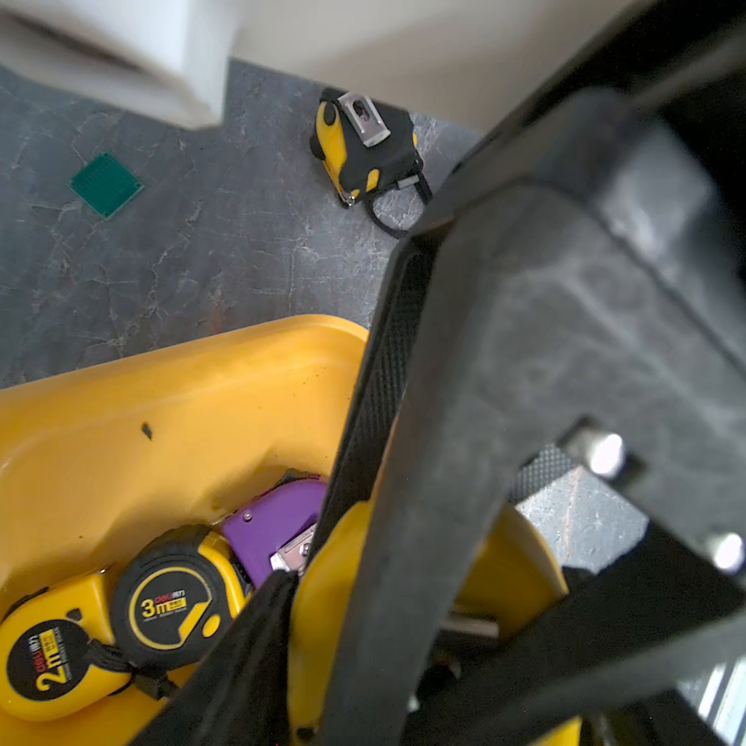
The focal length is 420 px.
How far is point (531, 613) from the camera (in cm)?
6.2
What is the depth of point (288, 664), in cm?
7.3
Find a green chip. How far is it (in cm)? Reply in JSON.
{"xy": [107, 186], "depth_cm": 25.3}
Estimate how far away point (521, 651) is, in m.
0.06
